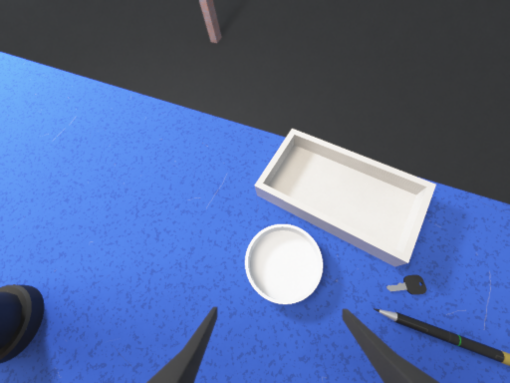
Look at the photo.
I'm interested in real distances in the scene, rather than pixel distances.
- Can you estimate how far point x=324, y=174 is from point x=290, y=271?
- 5.7 inches
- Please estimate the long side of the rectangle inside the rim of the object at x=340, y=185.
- 7.1 inches
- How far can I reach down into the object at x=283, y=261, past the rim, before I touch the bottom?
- 0.7 inches
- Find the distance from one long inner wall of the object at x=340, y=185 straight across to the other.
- 3.6 inches
